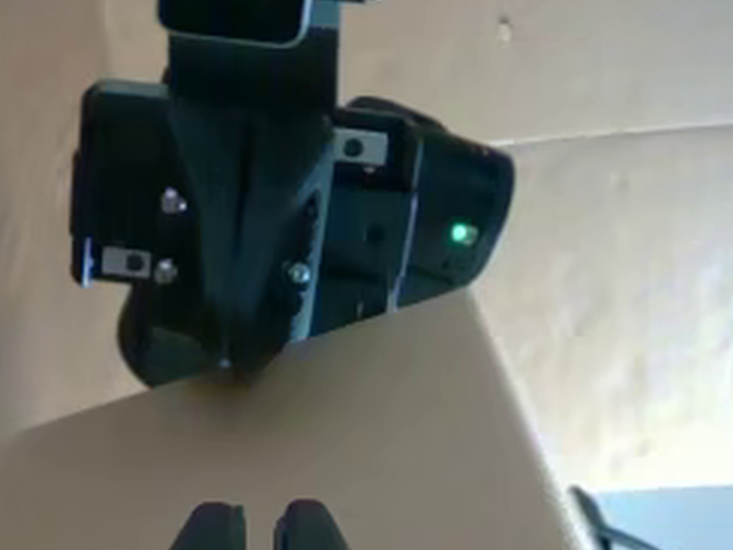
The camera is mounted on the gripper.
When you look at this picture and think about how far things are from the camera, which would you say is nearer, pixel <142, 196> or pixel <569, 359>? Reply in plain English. It's pixel <142, 196>.
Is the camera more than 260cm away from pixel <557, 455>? No.
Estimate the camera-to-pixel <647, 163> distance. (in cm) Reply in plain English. Looks like 96.2cm.
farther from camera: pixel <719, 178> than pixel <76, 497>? Yes.
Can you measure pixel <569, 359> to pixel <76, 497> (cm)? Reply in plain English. Somewhere around 85.4cm.
